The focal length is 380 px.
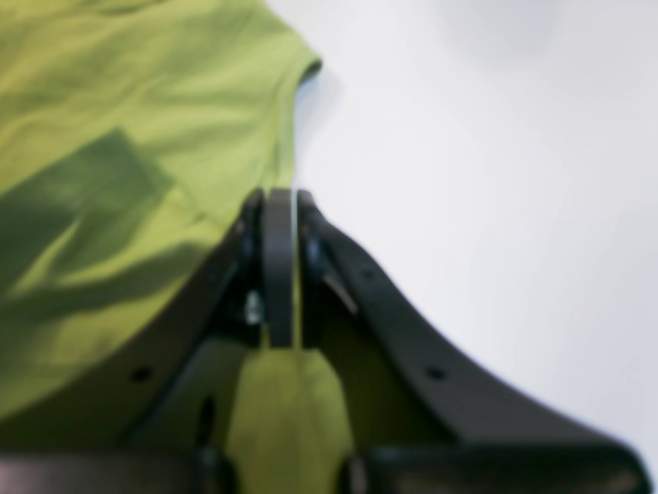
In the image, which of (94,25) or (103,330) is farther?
(94,25)

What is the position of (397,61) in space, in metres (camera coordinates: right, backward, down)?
(0.040, -0.229, -0.111)

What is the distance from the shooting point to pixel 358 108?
0.216m

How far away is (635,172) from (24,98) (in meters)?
0.328

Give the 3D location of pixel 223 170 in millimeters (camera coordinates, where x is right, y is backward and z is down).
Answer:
(-51, -176, -37)

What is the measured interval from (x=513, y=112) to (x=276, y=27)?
142mm

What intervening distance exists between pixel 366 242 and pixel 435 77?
0.113m

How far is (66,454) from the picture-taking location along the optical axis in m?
0.034

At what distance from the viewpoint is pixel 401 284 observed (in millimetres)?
179

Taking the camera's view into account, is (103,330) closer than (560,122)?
Yes

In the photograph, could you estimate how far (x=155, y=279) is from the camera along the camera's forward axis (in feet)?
0.505

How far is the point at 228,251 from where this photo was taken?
0.292 ft

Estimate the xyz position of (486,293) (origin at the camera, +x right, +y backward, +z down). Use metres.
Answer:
(0.071, -0.180, 0.021)

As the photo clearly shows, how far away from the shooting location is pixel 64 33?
8.21 inches

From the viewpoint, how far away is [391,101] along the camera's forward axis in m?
0.219

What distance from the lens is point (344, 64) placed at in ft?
0.744

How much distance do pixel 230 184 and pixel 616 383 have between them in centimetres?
18.7

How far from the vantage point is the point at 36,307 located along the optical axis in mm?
145

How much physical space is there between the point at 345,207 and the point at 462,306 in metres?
0.072

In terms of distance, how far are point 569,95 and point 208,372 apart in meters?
0.248
